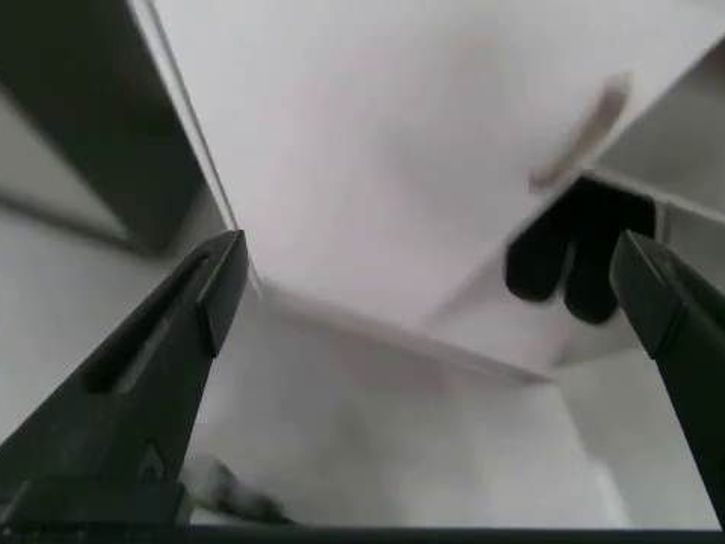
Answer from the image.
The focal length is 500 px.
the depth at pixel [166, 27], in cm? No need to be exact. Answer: It's 35 centimeters away.
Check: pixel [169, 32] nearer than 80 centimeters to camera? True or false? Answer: True
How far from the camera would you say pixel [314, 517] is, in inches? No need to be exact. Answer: It's about 31 inches away.
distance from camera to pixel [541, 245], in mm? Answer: Around 570 millimeters.
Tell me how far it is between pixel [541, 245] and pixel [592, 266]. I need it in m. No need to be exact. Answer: Approximately 0.06 meters.
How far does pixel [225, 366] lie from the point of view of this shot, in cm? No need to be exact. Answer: Around 85 centimeters.
